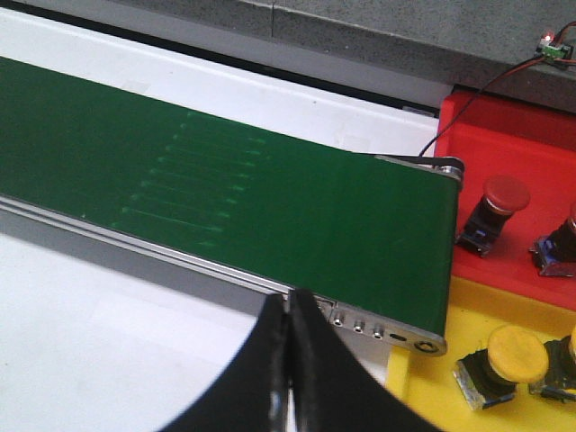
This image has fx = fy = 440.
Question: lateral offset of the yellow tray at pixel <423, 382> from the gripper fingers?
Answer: 105 millimeters right

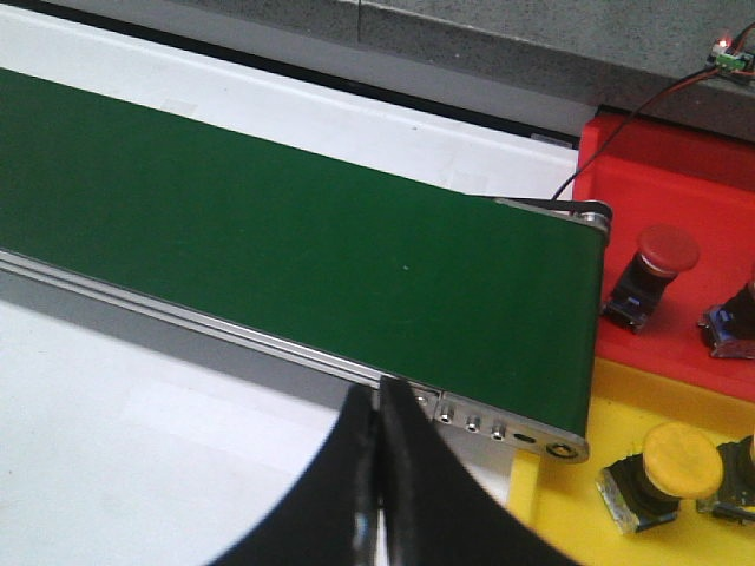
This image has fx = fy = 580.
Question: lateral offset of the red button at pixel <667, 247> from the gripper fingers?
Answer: 180 millimeters right

